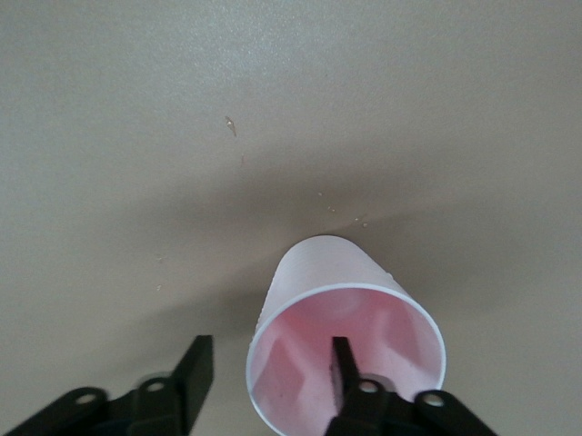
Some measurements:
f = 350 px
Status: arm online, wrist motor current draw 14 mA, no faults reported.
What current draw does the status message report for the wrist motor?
14 mA

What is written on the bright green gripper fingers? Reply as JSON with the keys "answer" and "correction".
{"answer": null, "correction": "The gripper fingers are black, not bright green, and no writing is visible on them."}

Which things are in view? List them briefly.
Cup, two gripper fingers, droplets, plain surface

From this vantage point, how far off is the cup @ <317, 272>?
13.9 cm

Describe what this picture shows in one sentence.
Two black gripper fingers reach toward a pale pink cup on a plain greyish surface dotted with a few clear droplets.

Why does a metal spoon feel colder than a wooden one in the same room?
Metal conducts heat away from your hand faster than wood does.

